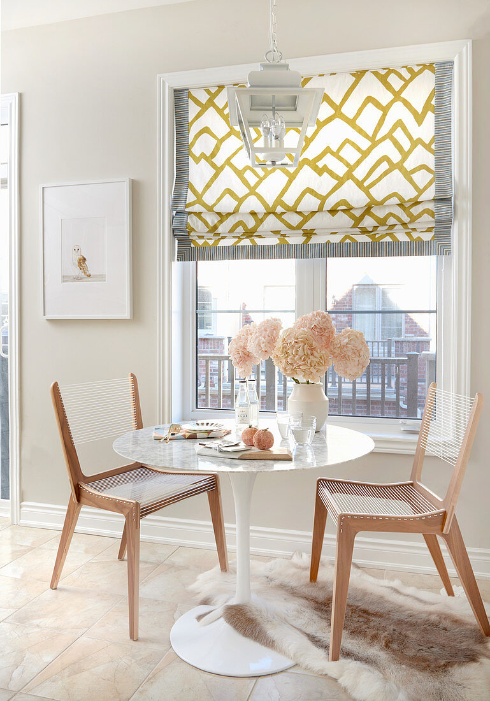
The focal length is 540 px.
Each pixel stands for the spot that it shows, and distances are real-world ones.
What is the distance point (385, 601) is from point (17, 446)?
2106mm

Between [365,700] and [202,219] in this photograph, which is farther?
[202,219]

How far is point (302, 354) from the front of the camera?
77.3 inches

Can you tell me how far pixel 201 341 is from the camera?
9.51ft

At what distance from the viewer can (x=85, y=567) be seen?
2518 millimetres

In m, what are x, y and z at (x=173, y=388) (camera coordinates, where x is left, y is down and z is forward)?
(0.37, 0.20, 2.79)

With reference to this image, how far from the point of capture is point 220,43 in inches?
104

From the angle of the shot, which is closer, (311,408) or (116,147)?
(311,408)

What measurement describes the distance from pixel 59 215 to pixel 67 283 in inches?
14.5

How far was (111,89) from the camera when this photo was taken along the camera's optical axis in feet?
9.20

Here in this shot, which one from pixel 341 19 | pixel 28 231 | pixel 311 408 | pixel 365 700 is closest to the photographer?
pixel 365 700

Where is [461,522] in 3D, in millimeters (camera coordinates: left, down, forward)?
(-985, 783, 2434)

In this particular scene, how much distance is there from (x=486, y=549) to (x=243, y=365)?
1.40 metres

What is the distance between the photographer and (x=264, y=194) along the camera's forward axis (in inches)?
103

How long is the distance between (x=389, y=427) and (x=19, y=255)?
2.19 meters

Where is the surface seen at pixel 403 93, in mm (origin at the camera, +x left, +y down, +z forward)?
(-721, -1170, 2443)

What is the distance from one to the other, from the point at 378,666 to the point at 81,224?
2.41 meters

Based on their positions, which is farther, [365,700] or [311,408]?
[311,408]

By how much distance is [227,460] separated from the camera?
67.3 inches

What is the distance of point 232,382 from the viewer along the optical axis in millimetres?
2873

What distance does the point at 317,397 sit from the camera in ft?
6.99

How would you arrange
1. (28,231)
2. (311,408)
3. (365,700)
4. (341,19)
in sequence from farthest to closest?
(28,231) > (341,19) > (311,408) > (365,700)

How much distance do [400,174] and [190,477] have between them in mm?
1660
